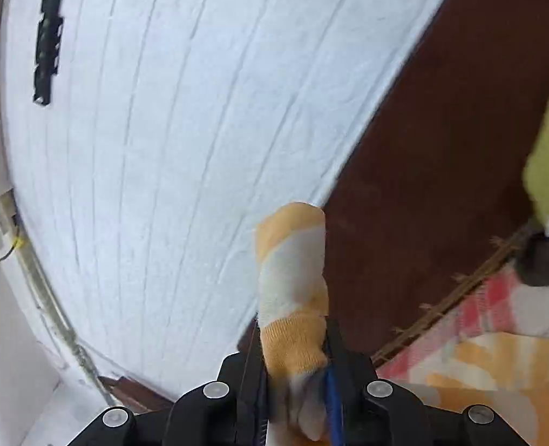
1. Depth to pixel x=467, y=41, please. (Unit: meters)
Roughly 0.242 m from the viewpoint.
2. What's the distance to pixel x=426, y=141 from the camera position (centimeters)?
Somewhere near 31.8 cm.
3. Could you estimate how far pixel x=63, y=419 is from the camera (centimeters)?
Pixel x=63, y=419 sits about 208.0 cm away.
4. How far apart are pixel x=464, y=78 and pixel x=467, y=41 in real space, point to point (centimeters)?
Looks like 3.8 cm.
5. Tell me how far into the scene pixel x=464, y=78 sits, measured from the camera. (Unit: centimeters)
About 26.4 cm from the camera.
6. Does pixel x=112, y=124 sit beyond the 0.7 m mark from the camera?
Nope.
